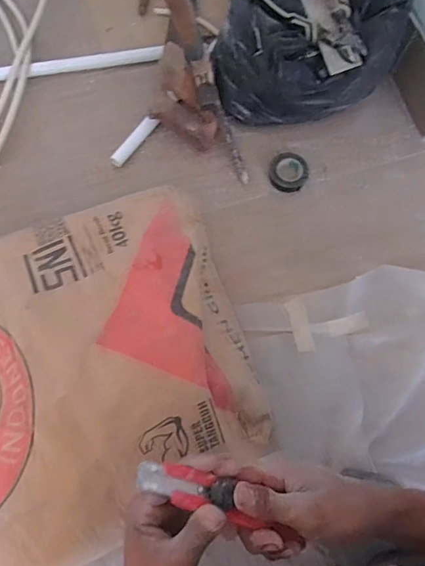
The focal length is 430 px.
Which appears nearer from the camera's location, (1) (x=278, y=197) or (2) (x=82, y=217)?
(2) (x=82, y=217)

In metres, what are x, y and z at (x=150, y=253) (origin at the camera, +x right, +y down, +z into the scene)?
(-0.071, -0.034, 0.484)

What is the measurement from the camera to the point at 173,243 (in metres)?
0.495

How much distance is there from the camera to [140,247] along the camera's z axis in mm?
489

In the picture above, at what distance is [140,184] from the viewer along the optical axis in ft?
2.150

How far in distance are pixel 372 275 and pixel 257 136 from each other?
27.7 cm

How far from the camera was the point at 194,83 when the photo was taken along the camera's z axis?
2.089 feet

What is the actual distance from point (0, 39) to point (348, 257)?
2.218 ft

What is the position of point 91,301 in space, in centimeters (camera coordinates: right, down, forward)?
(-13.1, 2.0, 46.1)

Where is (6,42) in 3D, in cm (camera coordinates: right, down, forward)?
(-34.9, -40.9, 71.0)

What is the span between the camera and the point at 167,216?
0.508m

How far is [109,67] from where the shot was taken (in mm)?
686

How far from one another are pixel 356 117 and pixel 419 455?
49.3 centimetres

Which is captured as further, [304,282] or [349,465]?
[304,282]

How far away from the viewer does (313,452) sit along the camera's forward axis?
1.766 ft

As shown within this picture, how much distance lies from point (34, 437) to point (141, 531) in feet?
0.454

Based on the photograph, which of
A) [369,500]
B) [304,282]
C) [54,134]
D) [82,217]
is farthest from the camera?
[54,134]

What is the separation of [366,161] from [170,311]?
0.408 meters

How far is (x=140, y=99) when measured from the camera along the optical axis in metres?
0.672

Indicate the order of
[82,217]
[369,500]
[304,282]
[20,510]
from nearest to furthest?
[369,500] < [20,510] < [82,217] < [304,282]

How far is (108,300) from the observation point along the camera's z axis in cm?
46.2

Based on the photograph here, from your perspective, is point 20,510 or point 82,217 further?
point 82,217

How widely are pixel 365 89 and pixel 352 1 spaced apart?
0.112 meters
